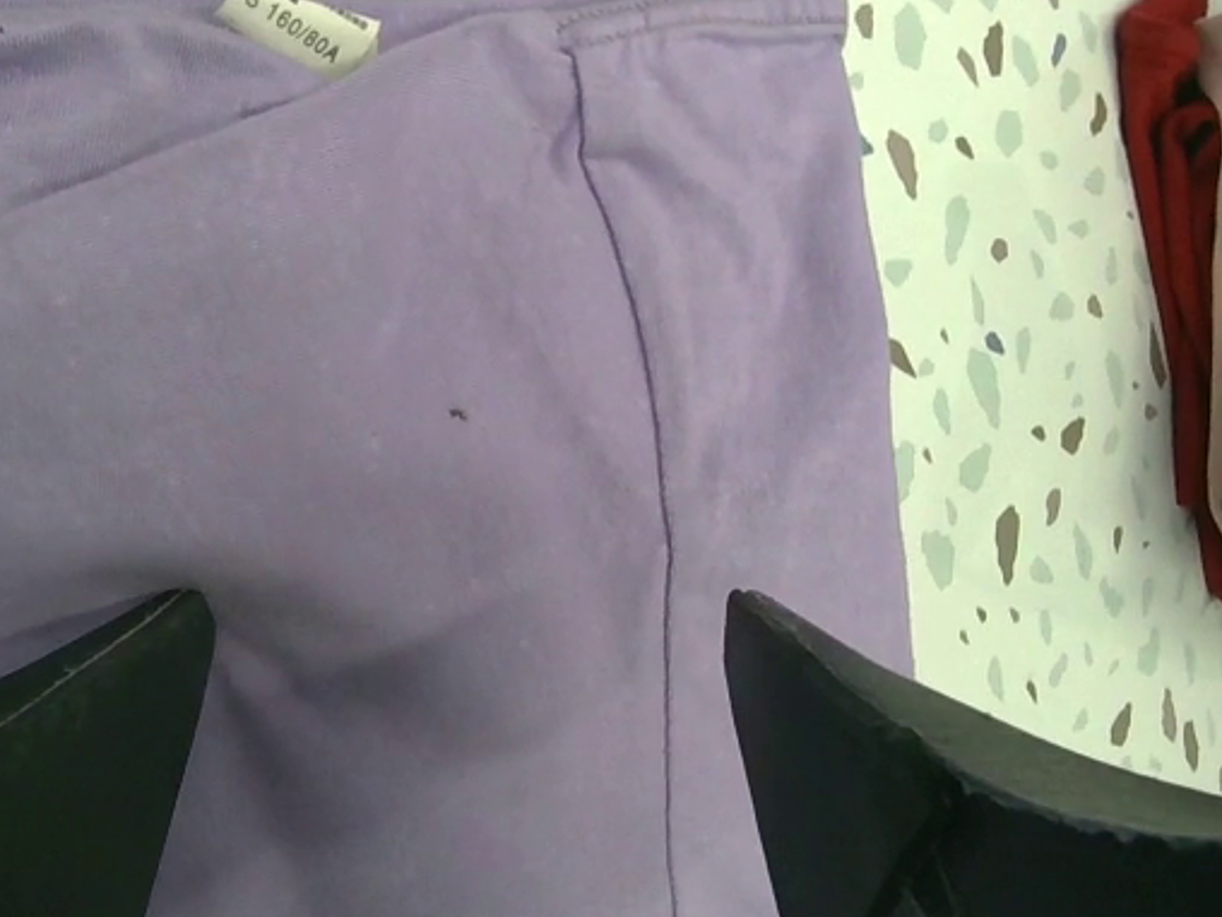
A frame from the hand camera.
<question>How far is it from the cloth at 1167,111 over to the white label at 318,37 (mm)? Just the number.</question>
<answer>350</answer>
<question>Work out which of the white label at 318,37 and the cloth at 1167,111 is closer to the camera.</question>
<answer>white label</answer>
